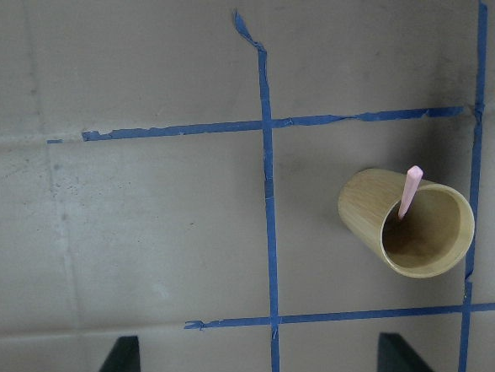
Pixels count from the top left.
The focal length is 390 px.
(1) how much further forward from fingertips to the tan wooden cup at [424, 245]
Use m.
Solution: Approx. 0.220 metres.
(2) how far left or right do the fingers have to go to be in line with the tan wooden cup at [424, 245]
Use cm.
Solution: Just about 18.0 centimetres to the right.
